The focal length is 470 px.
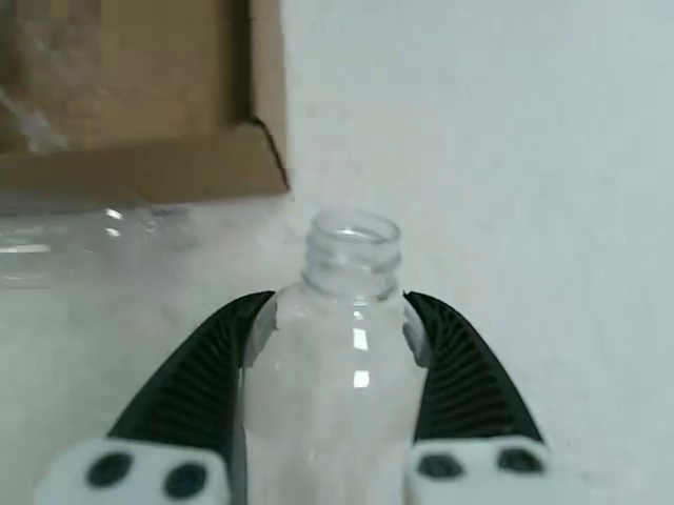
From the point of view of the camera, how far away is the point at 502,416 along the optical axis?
0.288 ft

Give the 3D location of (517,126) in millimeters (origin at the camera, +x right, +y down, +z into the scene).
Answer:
(82, -61, 229)

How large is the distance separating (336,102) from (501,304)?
0.420 feet

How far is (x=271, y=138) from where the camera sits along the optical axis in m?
0.188

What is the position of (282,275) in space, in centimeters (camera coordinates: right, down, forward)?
(-2.9, 1.0, 21.2)

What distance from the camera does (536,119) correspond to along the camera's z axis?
23.0 centimetres

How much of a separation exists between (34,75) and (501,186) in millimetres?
248

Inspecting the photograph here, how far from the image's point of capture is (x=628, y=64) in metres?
0.237

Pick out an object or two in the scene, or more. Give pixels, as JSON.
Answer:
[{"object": "clear bottle", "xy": [353, 368]}]

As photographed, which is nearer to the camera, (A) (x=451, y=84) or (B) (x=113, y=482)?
(B) (x=113, y=482)

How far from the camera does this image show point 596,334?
7.64 inches

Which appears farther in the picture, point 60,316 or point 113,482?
point 60,316

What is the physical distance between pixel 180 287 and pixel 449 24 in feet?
0.631

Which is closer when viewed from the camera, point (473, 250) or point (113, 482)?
point (113, 482)

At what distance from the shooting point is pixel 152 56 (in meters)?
0.255

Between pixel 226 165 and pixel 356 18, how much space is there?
12.6 cm

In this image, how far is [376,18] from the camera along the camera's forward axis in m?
0.258

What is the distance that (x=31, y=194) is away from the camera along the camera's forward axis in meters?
0.203
